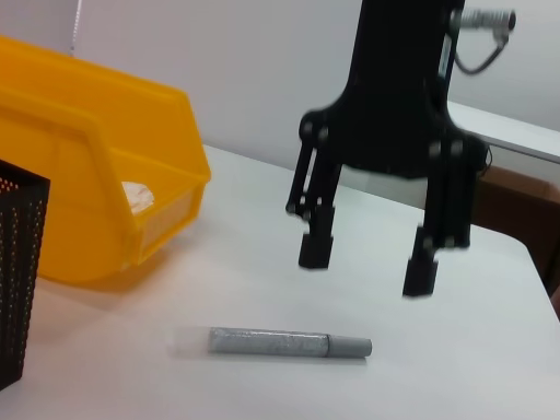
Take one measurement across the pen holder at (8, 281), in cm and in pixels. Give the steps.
Physical size ≈ 10.9 cm
Edge pixels: (15, 166), (15, 382)
Size in the image = 382 - 166 = 216 px
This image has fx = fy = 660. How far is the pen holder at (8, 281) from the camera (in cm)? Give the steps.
Depth = focal length × physical size / size in the image = 660 × 10.9 / 216 = 33.3 cm
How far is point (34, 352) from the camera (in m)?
0.36
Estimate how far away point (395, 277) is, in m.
0.59
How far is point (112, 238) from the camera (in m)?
0.41
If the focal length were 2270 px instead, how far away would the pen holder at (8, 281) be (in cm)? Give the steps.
Depth = focal length × physical size / size in the image = 2270 × 10.9 / 216 = 114.6 cm
